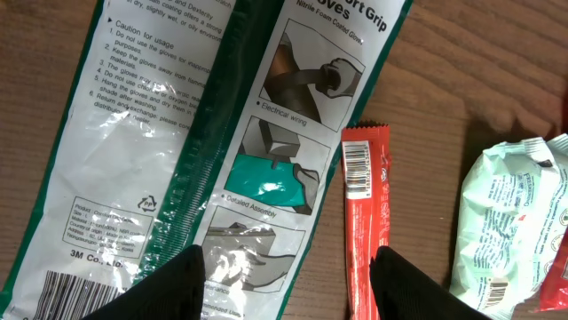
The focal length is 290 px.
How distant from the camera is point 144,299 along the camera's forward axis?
60 mm

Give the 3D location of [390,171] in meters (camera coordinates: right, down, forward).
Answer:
(0.062, 0.007, 0.175)

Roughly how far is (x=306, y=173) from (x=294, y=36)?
0.216 ft

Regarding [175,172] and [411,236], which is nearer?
[175,172]

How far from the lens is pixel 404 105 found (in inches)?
6.70

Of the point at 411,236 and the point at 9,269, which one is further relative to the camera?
the point at 411,236

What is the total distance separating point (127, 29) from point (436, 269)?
229mm

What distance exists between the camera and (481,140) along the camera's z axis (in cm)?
18.8

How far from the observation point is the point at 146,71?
4.98 inches

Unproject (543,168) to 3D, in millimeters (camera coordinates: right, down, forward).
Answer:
(153, 5, 171)

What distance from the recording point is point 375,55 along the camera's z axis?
0.151 meters

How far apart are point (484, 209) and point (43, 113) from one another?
0.243m

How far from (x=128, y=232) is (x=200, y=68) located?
0.084m

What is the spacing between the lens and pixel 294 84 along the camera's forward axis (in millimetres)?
136

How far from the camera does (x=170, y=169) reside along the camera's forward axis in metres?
0.135

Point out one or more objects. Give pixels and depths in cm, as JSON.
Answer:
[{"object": "glove pack", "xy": [293, 116], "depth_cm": 13.9}]

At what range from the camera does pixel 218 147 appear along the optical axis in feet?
0.448
